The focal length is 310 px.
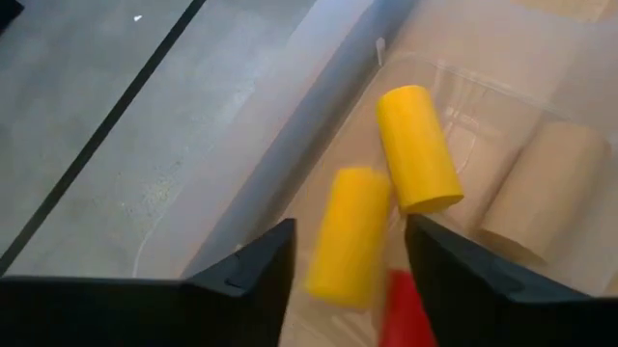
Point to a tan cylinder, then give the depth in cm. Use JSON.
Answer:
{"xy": [531, 188], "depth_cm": 14.3}

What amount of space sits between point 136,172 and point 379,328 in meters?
1.401

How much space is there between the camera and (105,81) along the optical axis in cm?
150.3

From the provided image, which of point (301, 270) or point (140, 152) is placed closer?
point (301, 270)

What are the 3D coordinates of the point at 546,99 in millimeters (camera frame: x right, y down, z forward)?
(132, -43, 174)

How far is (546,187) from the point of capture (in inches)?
5.53

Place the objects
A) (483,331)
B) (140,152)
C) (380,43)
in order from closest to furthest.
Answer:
1. (483,331)
2. (380,43)
3. (140,152)

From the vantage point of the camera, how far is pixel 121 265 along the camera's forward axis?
121.9 cm

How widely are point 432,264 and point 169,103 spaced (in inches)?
58.59

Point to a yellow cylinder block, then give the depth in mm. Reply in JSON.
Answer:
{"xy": [349, 236], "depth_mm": 136}

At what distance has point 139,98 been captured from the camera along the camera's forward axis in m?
1.423

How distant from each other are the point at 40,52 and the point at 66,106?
45.3cm

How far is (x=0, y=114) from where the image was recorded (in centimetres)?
163.3

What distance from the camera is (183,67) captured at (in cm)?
140.5

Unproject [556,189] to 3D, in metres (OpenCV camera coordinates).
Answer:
(0.110, 0.006, 0.139)

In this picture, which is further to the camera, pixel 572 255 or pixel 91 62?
pixel 91 62

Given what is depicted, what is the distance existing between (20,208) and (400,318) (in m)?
1.893

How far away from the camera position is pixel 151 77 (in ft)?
4.727

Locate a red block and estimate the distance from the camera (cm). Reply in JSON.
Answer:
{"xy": [406, 313], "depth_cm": 13.4}

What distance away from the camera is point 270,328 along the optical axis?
0.072 metres
